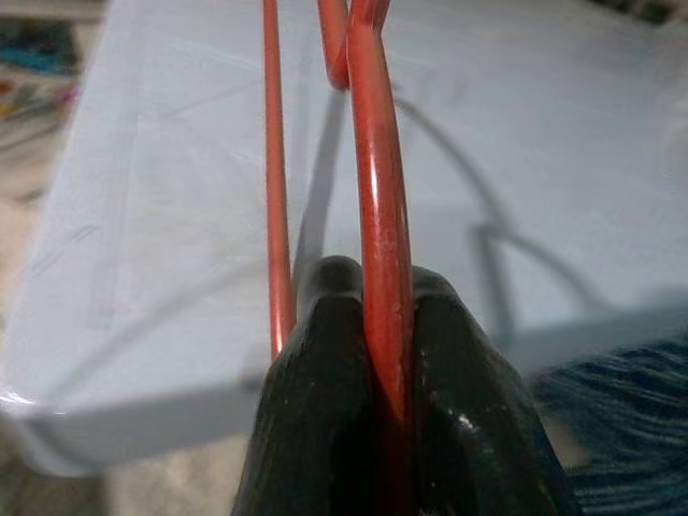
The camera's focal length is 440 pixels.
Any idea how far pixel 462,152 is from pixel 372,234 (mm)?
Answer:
228mm
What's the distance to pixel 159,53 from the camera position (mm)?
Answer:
Around 330mm.
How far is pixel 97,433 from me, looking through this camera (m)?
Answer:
Somewhere near 0.145m.
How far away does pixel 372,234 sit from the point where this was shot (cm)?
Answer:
Close to 6.9cm.
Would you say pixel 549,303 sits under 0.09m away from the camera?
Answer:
No
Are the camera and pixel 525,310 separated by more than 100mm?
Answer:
Yes
